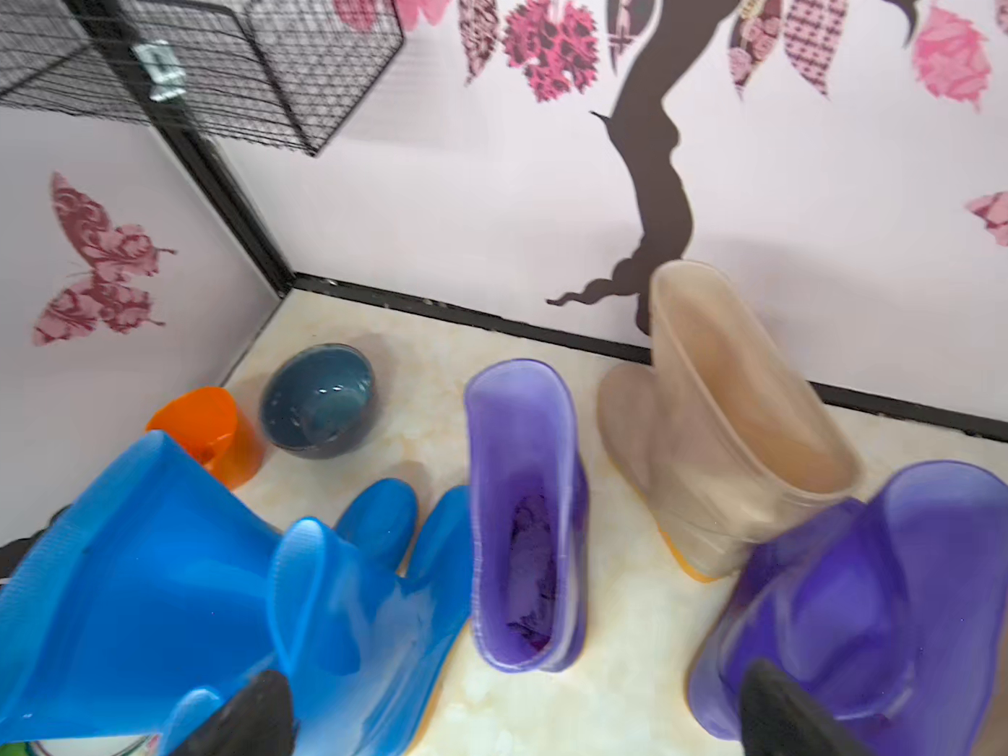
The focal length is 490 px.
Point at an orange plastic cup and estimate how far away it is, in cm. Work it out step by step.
Position in the image: (202, 420)
Edge pixels: (173, 401), (261, 463)
Size in pixels = sqrt((261 - 173)^2 + (463 - 401)^2) = 108 px
Physical size ≈ 12.5 cm
Depth = focal length * physical size / size in pixels = 490 * 12.5 / 108 = 56.7 cm
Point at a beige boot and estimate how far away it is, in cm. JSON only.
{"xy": [722, 438], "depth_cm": 27.2}
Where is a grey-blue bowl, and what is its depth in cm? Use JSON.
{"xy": [318, 392], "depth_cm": 62.3}
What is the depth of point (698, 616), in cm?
46.1
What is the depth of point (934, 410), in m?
0.542
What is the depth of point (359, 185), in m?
0.606
